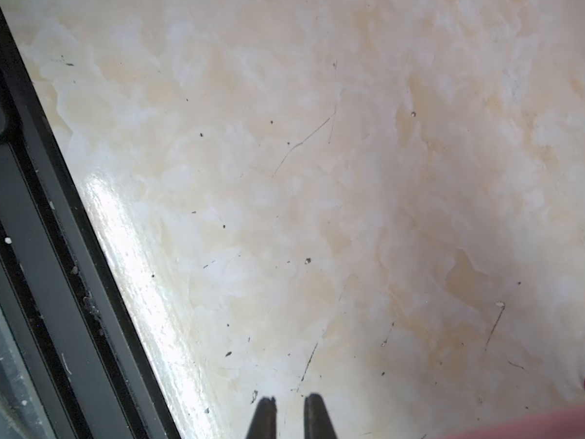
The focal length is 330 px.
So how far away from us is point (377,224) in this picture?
about 23.1 cm

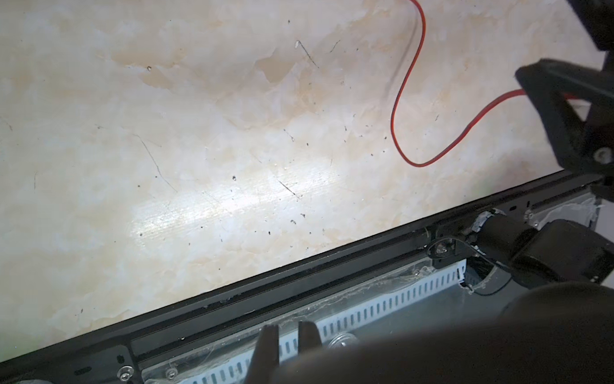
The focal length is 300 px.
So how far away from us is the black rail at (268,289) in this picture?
about 37.4 cm

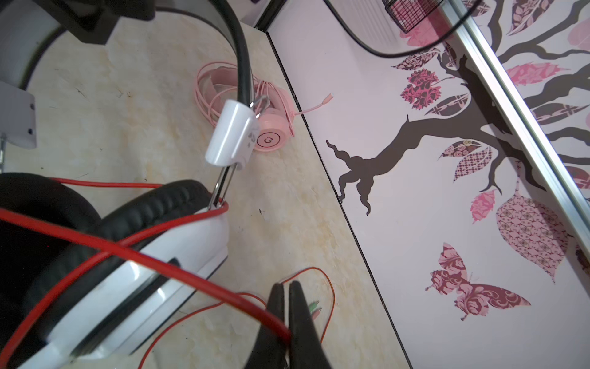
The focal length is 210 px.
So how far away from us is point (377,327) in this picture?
about 53.7 cm

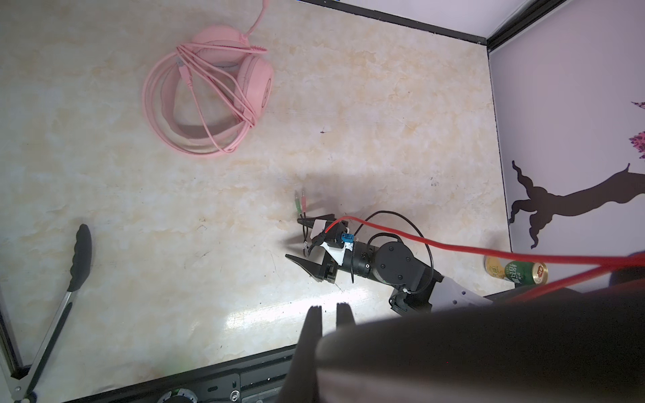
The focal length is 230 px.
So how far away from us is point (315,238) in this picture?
about 34.0 cm

